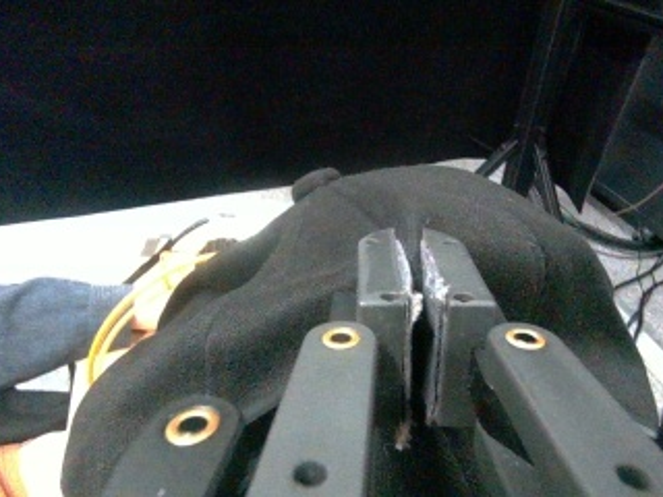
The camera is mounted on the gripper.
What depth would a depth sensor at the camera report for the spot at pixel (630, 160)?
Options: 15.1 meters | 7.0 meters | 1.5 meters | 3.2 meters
1.5 meters
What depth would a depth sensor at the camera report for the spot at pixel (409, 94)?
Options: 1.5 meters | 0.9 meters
1.5 meters
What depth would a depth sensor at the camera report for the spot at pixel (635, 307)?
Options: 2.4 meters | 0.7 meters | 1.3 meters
1.3 meters
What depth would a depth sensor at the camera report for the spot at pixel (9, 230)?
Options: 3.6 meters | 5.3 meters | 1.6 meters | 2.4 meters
1.6 meters
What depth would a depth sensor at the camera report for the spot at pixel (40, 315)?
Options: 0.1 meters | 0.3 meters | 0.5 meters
0.5 meters
